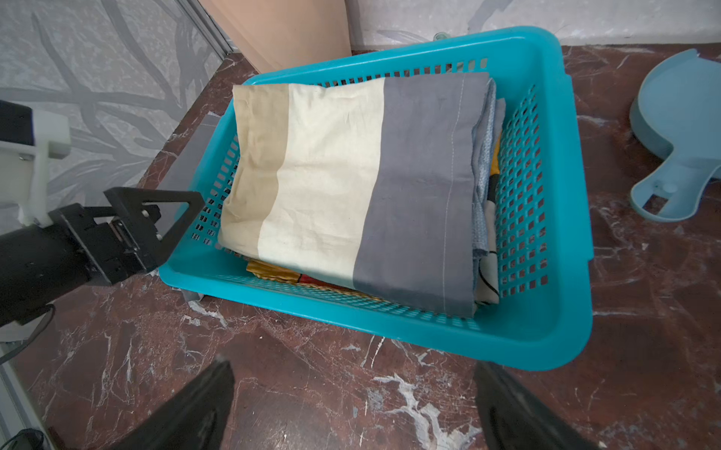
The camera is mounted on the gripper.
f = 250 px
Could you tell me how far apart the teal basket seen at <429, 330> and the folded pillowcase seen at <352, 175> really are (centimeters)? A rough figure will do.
17 centimeters
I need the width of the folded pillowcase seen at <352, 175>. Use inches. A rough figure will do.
11 inches
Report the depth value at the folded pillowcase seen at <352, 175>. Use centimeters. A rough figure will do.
28 centimeters
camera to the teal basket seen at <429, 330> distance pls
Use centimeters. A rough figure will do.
16 centimeters
